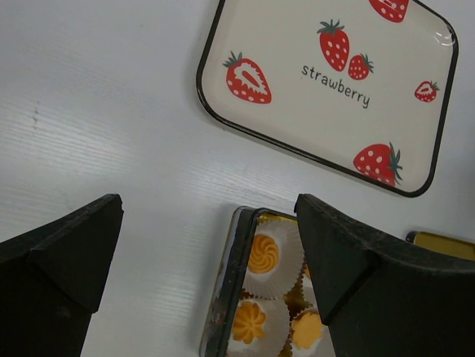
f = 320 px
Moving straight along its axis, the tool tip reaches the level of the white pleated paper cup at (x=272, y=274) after 4.5 centimeters.
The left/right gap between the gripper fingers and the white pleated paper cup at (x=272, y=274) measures 6.2 centimeters to the right.
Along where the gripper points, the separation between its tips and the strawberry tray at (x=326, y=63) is 26.5 centimeters.
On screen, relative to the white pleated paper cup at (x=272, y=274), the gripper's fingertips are higher.
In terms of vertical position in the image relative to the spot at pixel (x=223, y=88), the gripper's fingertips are further down.
